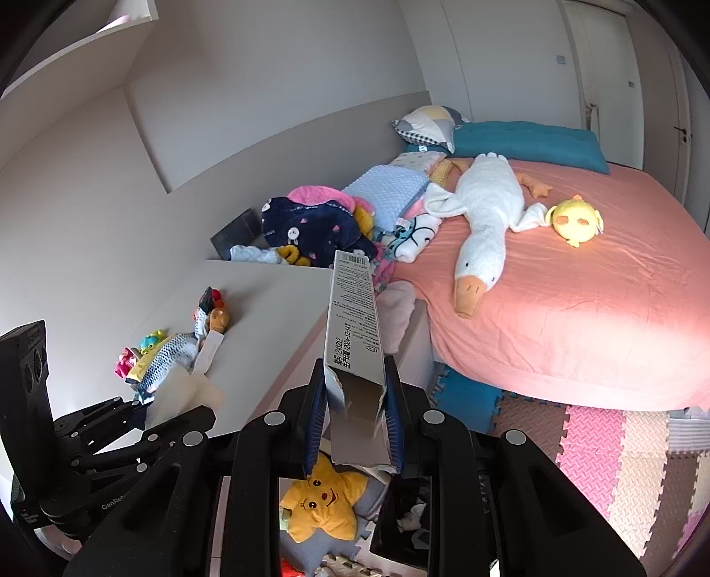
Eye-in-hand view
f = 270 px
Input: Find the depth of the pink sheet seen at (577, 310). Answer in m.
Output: 0.549
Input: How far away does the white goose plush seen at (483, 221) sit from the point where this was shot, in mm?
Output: 758
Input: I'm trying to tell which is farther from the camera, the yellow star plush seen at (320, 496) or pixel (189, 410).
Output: yellow star plush seen at (320, 496)
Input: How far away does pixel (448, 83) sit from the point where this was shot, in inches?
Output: 74.8
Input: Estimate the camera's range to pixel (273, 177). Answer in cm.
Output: 82.7
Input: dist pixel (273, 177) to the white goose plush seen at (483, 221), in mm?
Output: 700
